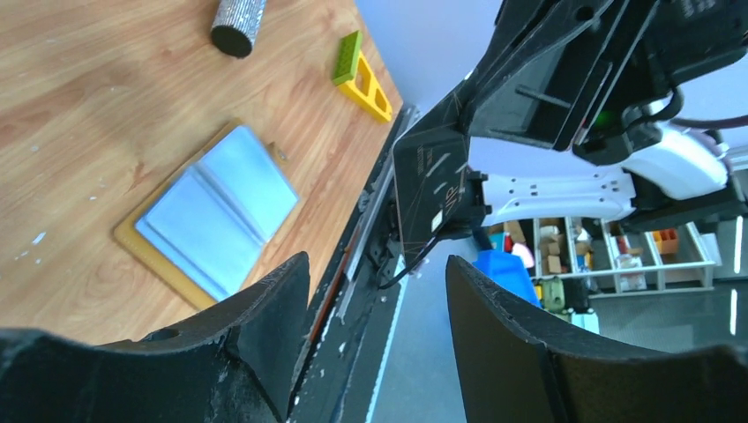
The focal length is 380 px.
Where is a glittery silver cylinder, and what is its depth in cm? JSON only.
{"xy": [235, 28], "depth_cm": 34.1}
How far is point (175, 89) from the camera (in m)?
0.32
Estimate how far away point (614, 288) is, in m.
4.49
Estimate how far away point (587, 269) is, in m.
4.38
